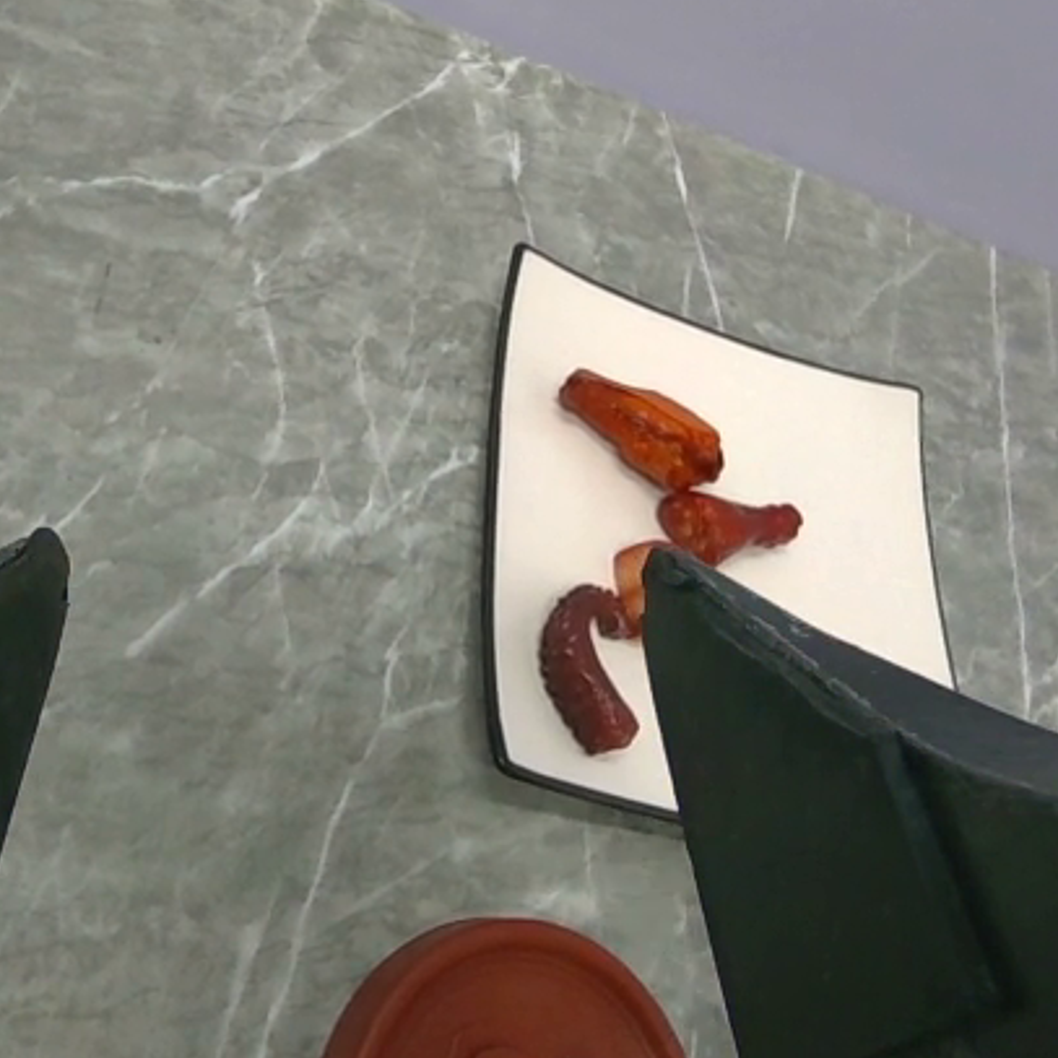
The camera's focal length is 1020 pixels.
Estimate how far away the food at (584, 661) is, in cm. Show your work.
Real span ≈ 5.3 cm
Opposite edges: (574, 591), (597, 751)
Apparent span = √((597 − 574)² + (751 − 591)²) = 162 px
Distance = focal length × real span / apparent span = 1020 × 5.3 / 162 = 33.4 cm
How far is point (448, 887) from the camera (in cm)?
31.0
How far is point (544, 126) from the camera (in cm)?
49.5
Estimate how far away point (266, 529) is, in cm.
34.0
